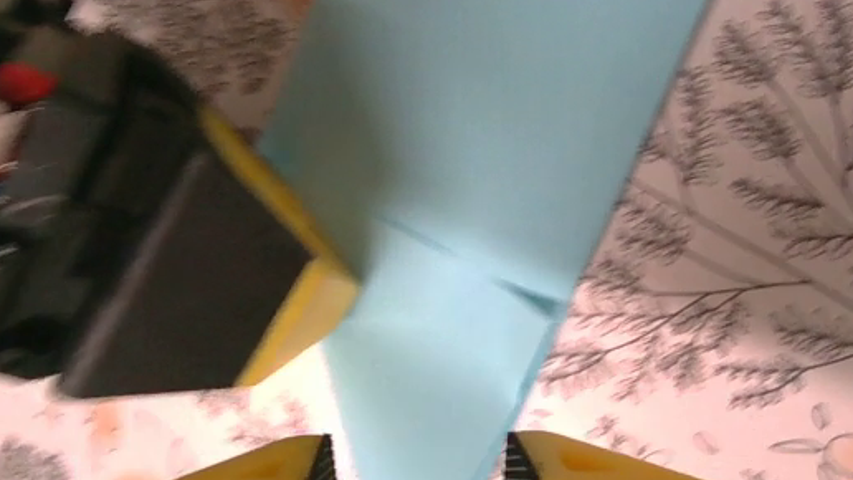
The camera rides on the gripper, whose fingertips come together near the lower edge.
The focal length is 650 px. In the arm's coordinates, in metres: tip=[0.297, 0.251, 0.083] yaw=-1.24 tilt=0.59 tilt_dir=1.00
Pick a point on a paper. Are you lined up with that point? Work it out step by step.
Paper: at (476, 85)
Going straight down, the gripper lands at: (531, 362)
Gap right in the image ≈ -0.012 m
Gap up in the image ≈ 0.070 m
Image right, in the arm's axes = (cos(yaw), sin(yaw)) = (cos(-1.24), sin(-1.24)) = (0.325, -0.946)
Image up, in the arm's axes = (-sin(yaw), cos(yaw)) = (0.946, 0.325)
Move = gap right · image right + gap up · image up = -0.012 · (0.325, -0.946) + 0.070 · (0.946, 0.325) = (0.062, 0.034) m
Target = tip + move = (0.297, 0.251) + (0.062, 0.034) = (0.359, 0.285) m
Length of the move = √(0.062² + 0.034²) = 0.071 m
Lined up (within 0.02 m)? 0.071 ≥ 0.02, so no
